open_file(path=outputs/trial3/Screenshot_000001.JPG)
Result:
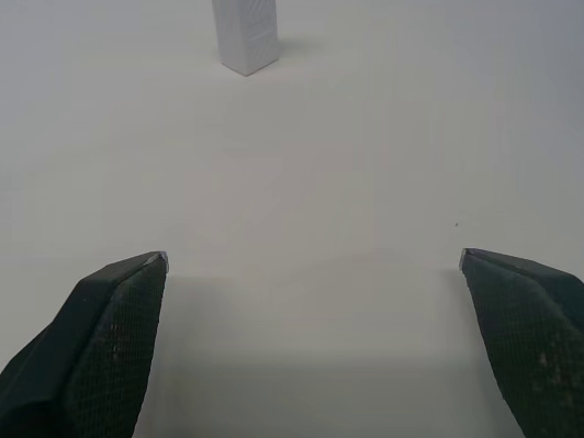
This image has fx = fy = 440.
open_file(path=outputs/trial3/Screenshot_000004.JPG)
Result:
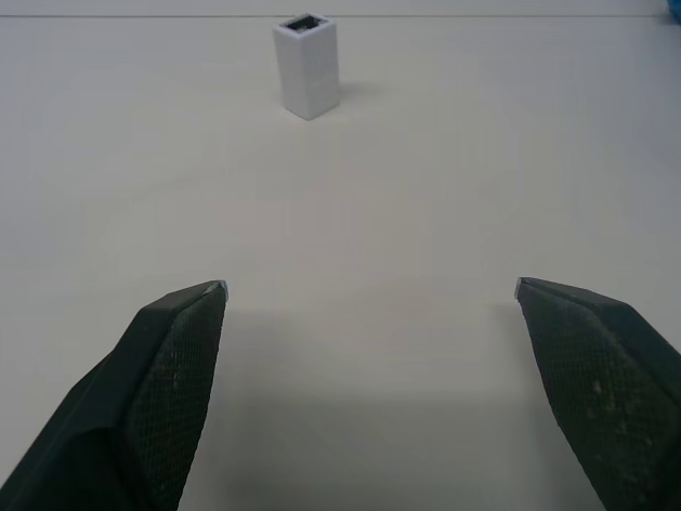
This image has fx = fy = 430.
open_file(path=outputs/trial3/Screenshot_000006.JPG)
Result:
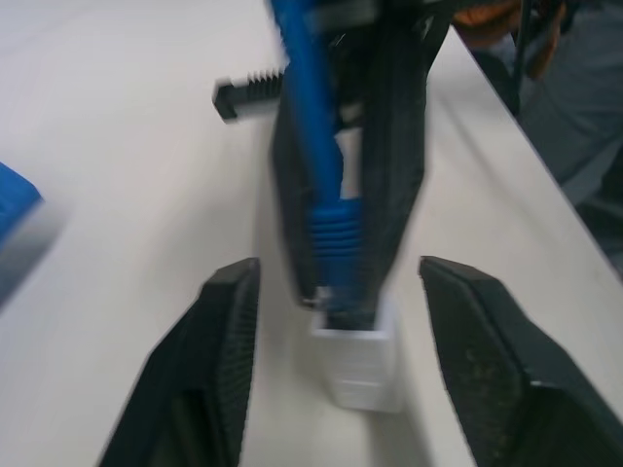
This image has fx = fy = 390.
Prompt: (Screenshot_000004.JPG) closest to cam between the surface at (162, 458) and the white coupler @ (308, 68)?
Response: the surface at (162, 458)

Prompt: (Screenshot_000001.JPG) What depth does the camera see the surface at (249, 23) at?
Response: I'd say 15.7 centimeters.

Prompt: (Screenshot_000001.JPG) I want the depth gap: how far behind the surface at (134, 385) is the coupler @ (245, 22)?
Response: It's 8.0 centimeters deeper.

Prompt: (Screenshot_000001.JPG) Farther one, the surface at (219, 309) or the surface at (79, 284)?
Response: I think the surface at (219, 309).

